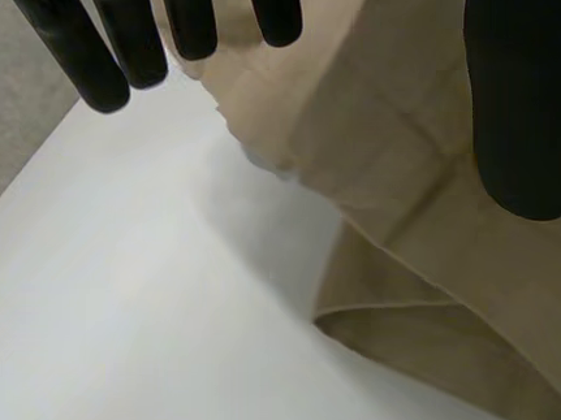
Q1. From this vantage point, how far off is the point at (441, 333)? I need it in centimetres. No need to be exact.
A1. 16 cm

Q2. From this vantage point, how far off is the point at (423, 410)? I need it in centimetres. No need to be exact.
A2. 15 cm

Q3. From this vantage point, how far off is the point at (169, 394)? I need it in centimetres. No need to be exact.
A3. 22 cm

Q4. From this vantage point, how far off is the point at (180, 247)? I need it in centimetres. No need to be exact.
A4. 27 cm

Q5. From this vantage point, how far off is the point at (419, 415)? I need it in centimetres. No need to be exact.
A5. 15 cm

